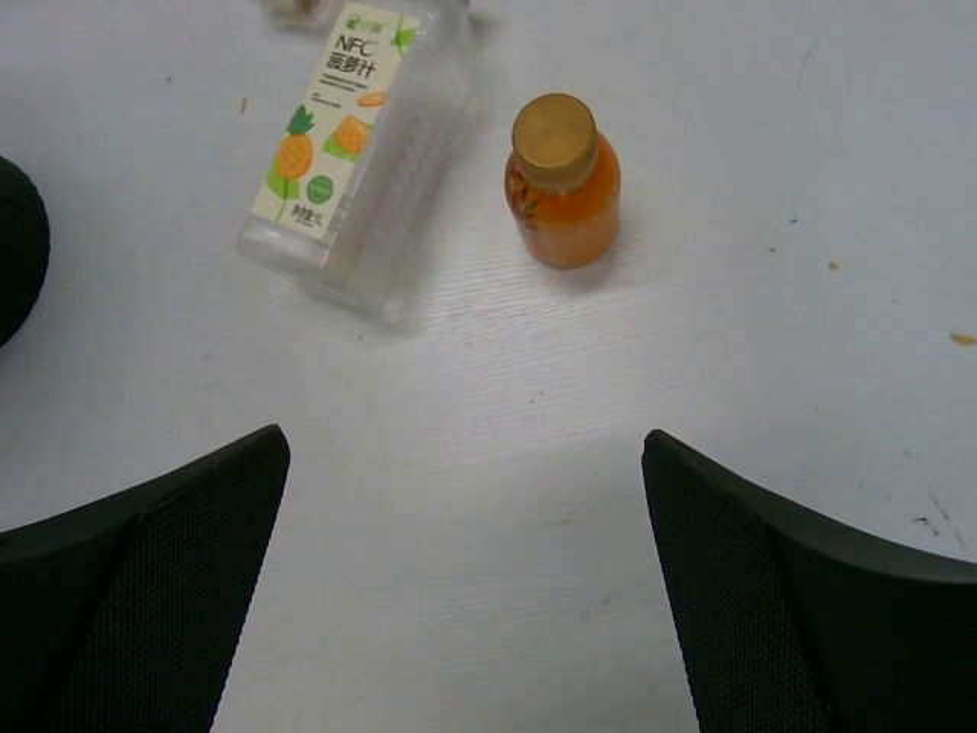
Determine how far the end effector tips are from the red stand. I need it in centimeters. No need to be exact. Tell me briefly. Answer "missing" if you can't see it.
missing

